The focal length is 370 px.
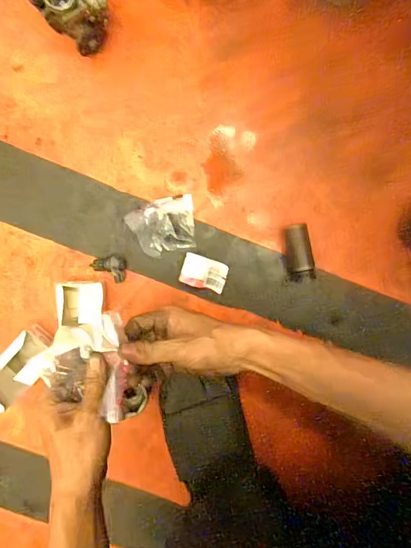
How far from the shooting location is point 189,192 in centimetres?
50.9

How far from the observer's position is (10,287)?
1.697ft

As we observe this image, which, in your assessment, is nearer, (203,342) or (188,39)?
(203,342)

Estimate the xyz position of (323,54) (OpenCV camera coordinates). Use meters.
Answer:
(0.153, -0.284, 0.480)

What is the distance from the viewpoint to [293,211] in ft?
1.703

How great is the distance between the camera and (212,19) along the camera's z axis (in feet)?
1.605

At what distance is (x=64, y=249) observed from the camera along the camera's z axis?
0.514m

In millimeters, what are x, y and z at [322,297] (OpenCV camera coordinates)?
(169, 35, 539)

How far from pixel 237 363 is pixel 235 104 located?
34.8 cm

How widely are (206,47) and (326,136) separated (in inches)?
7.87

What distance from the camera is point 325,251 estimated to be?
1.726 ft

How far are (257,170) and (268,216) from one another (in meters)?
0.066

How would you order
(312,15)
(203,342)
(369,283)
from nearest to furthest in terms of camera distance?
(203,342) → (312,15) → (369,283)

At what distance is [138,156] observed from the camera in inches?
19.86

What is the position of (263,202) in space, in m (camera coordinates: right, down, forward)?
(0.080, -0.099, 0.518)

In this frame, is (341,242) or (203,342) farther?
(341,242)

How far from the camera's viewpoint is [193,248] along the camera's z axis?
502 mm

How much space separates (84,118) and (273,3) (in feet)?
0.932

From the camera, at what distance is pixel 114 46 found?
19.11 inches

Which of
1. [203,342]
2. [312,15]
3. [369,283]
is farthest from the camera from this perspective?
[369,283]

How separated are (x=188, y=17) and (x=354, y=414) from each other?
516 mm

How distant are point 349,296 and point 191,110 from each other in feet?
1.116
